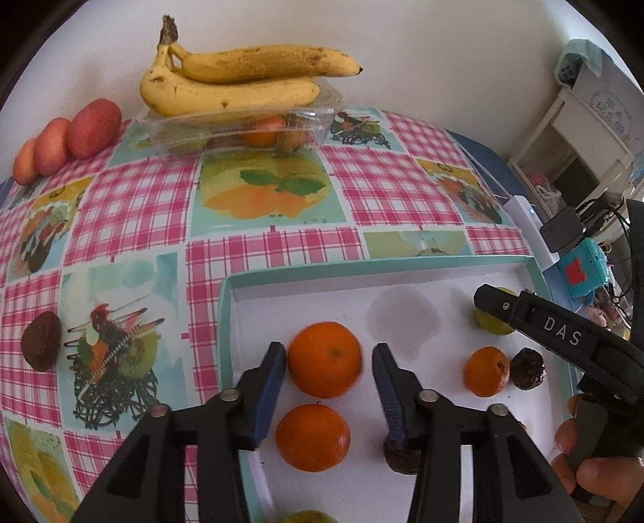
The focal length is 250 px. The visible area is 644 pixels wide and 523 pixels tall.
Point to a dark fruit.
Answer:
(40, 342)

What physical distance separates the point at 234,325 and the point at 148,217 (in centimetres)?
10.4

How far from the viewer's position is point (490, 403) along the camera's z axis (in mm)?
137

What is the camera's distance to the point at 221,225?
146 millimetres

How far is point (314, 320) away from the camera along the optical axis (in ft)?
0.448

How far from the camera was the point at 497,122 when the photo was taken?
0.323m

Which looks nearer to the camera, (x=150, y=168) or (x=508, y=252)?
(x=150, y=168)

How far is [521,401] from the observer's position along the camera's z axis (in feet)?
0.467

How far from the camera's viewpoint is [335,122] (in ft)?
0.820

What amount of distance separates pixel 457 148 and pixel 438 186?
0.496 ft

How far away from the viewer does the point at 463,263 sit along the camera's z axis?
159 mm

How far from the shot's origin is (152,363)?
0.351 feet

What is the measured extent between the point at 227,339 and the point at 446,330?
138 mm

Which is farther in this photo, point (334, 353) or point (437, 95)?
point (437, 95)

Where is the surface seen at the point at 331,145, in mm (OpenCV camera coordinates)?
(5, -139, 223)

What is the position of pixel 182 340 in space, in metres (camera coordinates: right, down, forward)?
(-0.079, 0.032, 0.117)

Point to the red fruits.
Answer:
[73, 137]

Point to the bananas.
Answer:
[242, 77]

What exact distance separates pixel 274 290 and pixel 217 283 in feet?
0.118

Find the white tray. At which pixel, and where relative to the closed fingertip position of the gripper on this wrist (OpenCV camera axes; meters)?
[403, 290], offset (0.051, -0.030, 0.028)

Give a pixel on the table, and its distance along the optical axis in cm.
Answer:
(141, 193), 14.4 cm

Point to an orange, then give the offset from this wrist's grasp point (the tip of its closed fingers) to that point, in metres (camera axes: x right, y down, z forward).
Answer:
[324, 358], offset (0.000, -0.004, -0.033)

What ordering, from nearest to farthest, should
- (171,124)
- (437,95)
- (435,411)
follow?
(435,411) < (171,124) < (437,95)
